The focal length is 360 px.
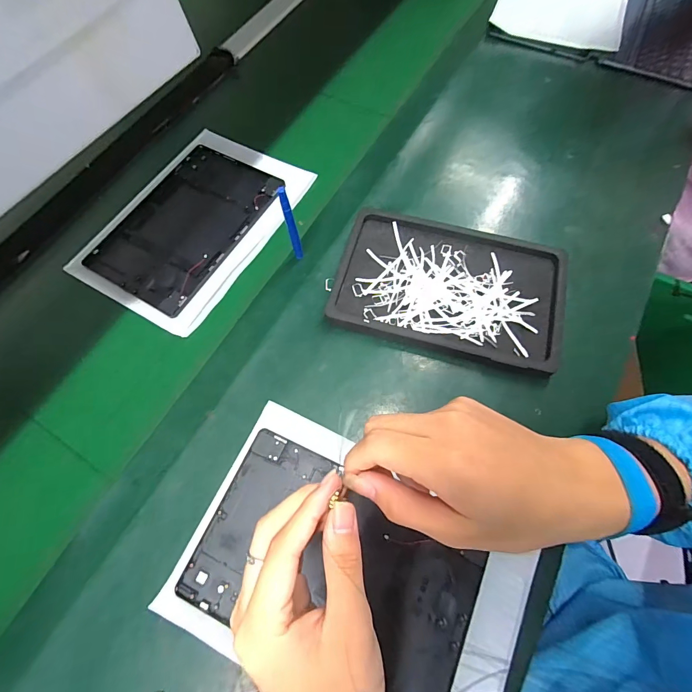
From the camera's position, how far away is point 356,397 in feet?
1.227

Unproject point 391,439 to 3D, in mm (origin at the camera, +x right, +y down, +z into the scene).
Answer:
(26, 53, 204)

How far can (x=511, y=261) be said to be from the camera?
1.355 feet

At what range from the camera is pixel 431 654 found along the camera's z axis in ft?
0.959

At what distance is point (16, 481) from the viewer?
14.06 inches

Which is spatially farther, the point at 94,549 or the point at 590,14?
the point at 590,14

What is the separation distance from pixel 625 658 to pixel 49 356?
2.008 feet

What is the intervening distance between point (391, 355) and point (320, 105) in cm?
39.4

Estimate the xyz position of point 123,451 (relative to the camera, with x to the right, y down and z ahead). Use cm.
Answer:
(-22.3, 10.6, 36.3)

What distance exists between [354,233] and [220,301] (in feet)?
0.583

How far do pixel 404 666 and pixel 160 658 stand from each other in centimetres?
20.0

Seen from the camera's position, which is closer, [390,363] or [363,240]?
[390,363]

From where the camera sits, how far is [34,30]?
0.320 metres

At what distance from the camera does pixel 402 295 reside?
0.400 metres

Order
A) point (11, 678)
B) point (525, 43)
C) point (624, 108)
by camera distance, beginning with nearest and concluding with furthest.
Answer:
point (11, 678), point (624, 108), point (525, 43)

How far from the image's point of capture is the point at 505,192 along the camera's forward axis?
472 millimetres

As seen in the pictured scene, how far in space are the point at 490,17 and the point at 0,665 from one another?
978 millimetres

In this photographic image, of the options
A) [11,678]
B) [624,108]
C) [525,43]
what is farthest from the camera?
[525,43]

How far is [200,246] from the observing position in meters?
0.462

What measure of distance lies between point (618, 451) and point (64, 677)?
0.452m

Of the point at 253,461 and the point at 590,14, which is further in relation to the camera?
the point at 590,14

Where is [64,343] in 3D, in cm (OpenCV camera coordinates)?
(-32.7, -0.3, 42.1)

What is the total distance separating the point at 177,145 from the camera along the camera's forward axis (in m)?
0.544
